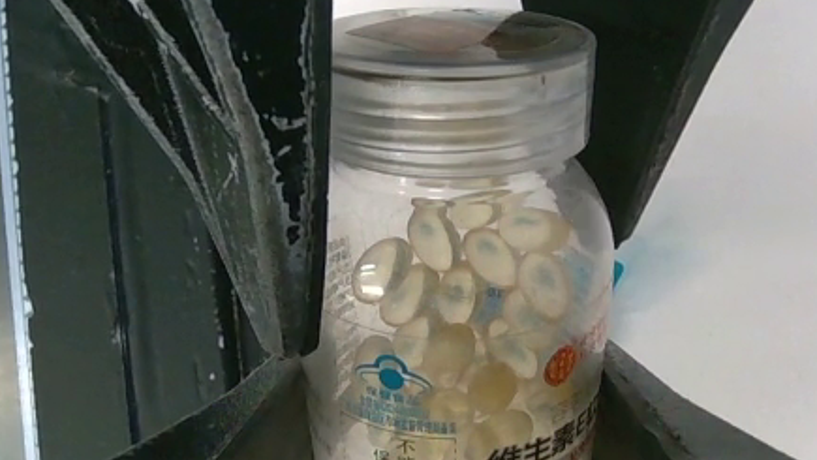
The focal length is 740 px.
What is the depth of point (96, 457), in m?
0.430
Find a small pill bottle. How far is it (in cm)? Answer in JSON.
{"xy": [455, 368], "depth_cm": 10.0}
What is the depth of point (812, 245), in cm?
41.0
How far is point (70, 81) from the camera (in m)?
0.454
